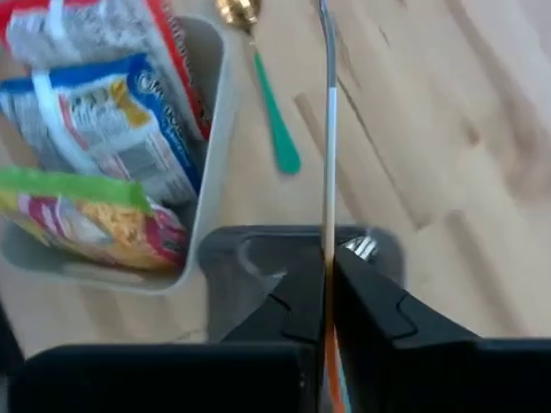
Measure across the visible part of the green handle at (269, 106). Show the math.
Real size ≈ 11.2 cm
Edges: (253, 57), (292, 174)
Size in the image = √((292 − 253)² + (174 − 57)²) = 123 px
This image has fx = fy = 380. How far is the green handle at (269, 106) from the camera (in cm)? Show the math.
Distance = focal length × real size ÷ size in the image = 380 × 11.2 ÷ 123 = 34.6 cm
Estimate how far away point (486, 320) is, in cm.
32.3
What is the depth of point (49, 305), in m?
0.332
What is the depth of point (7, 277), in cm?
33.4
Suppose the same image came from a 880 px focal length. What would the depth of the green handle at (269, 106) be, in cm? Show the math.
Distance = focal length × real size ÷ size in the image = 880 × 11.2 ÷ 123 = 80.1 cm
